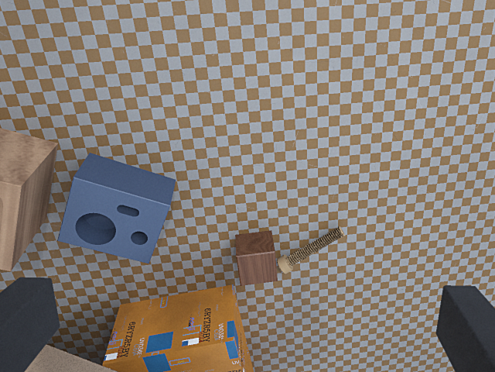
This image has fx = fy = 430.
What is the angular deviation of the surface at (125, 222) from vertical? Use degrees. 90
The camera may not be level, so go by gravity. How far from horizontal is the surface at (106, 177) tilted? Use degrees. 90
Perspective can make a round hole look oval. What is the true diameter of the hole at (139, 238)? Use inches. 0.5
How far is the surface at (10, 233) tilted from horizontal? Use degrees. 2
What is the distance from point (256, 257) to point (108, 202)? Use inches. 4.7
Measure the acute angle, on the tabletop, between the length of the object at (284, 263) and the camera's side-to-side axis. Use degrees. 35
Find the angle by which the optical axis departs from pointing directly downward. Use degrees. 28
